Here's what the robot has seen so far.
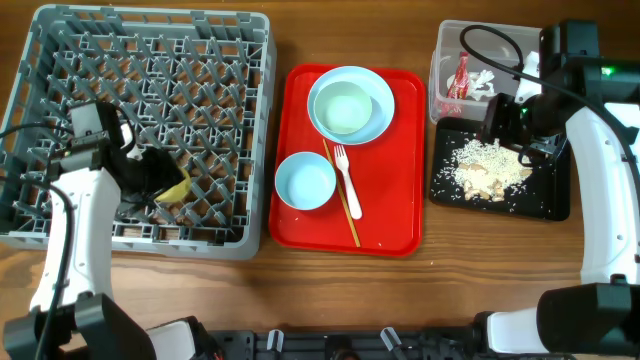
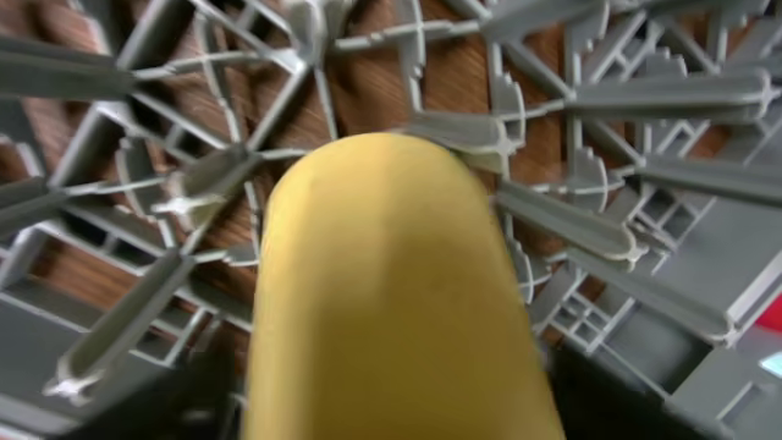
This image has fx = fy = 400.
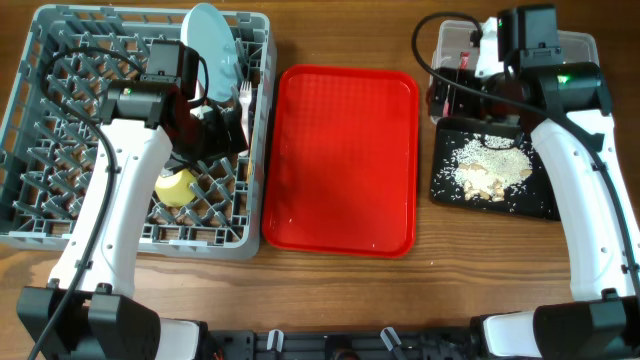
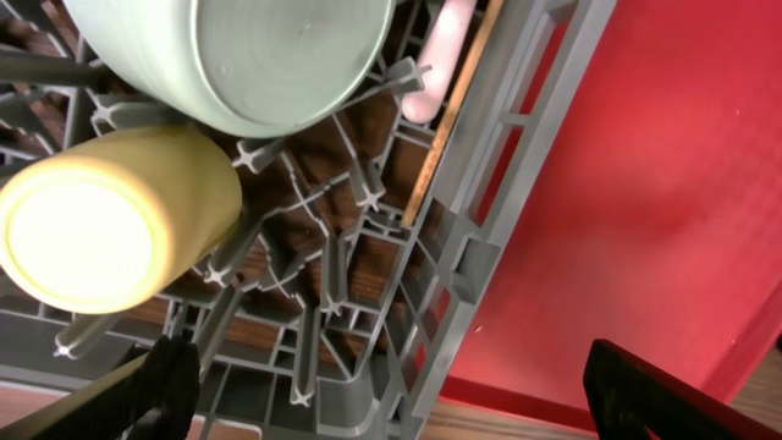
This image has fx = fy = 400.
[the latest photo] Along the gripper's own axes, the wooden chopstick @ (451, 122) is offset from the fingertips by 1.4 inches to the right, 0.9 inches up and 6.3 inches forward.
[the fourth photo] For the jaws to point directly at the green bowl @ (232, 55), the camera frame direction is up.
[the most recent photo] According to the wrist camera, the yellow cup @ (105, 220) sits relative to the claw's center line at 0.6 inches up.
